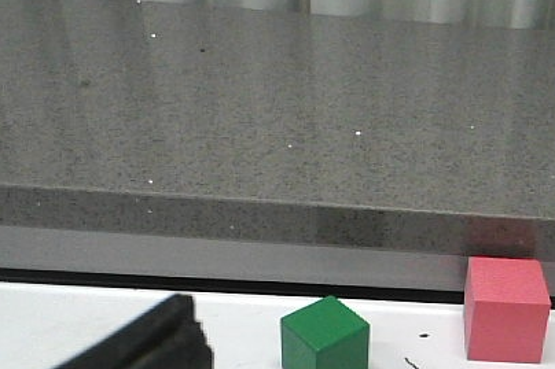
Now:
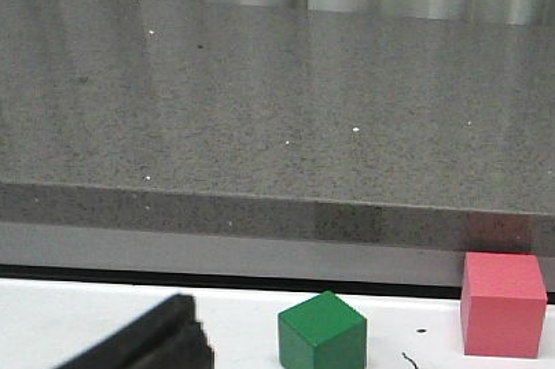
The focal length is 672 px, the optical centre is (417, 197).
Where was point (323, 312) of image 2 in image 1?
[325, 316]
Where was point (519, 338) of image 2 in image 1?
[523, 343]
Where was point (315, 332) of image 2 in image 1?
[317, 337]
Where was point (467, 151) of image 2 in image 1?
[470, 155]
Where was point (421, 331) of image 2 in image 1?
[423, 336]
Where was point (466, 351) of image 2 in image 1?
[469, 357]
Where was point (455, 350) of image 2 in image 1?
[458, 355]
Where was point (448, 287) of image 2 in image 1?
[451, 292]
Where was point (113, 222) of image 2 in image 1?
[115, 226]
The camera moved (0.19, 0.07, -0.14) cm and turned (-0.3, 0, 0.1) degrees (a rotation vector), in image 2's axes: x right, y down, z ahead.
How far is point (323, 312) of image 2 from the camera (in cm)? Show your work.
Same point in image 1: (325, 316)
Lens distortion: small
With the camera's turn undone = (325, 316) rotated by (0.3, 0, -0.1) degrees = (325, 313)
Disparity in x = 325 - 323 = 2 px, too small to triangulate
Estimated depth ≈ 50.8 cm
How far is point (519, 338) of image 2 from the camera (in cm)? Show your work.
Same point in image 1: (523, 343)
Lens distortion: small
With the camera's turn undone = (523, 343) rotated by (0.3, 0, -0.1) degrees = (523, 339)
Disparity in x = 523 - 519 = 4 px, too small to triangulate
Estimated depth ≈ 53.9 cm
